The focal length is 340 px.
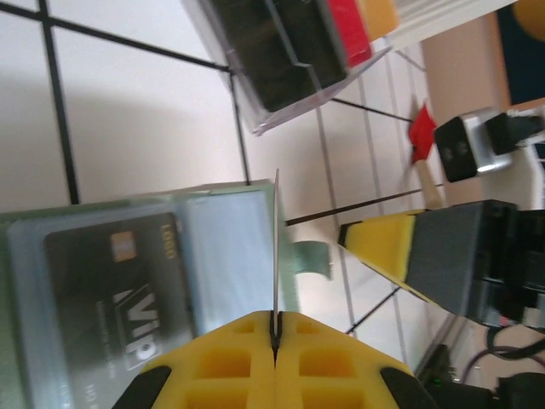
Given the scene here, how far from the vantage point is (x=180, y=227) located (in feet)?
0.51

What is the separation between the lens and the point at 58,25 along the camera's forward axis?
0.437ft

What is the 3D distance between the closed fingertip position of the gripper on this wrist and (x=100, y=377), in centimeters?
7.5

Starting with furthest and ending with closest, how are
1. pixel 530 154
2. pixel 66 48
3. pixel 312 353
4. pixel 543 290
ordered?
1. pixel 530 154
2. pixel 543 290
3. pixel 66 48
4. pixel 312 353

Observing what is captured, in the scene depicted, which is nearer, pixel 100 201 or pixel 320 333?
pixel 320 333

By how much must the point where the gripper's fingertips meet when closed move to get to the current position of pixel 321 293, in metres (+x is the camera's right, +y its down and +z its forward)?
(0.037, 0.031, 0.160)

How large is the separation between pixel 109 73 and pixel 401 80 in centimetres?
43.4

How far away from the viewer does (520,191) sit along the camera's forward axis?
0.20 meters

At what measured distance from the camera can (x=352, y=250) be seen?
0.20 m

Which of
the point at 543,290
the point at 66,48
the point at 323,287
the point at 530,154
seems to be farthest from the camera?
the point at 323,287

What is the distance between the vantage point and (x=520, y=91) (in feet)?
1.81

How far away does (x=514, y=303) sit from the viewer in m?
0.17

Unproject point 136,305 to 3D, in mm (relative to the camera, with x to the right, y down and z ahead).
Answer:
(-54, 40, 135)

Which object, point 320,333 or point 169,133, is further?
point 169,133

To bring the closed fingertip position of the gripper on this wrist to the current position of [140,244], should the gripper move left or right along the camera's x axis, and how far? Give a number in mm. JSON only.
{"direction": "left", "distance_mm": 55}

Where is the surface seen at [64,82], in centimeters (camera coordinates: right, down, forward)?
(-8.2, -4.9, 13.2)

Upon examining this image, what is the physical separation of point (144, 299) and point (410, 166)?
16.27 inches

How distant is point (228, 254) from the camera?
0.18 meters

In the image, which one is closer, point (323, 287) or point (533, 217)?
point (533, 217)

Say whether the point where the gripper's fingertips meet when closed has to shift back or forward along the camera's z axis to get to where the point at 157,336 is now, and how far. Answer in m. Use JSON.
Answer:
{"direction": "forward", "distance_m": 0.047}

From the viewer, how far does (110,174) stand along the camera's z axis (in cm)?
14.2

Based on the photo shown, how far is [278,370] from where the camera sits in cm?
6.3

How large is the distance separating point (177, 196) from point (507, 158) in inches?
7.59

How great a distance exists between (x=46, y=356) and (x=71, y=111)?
0.09 m

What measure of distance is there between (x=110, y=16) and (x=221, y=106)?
7.0cm

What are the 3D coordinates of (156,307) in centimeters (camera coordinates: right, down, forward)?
(-4.8, 4.2, 14.1)

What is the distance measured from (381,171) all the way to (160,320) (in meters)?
0.30
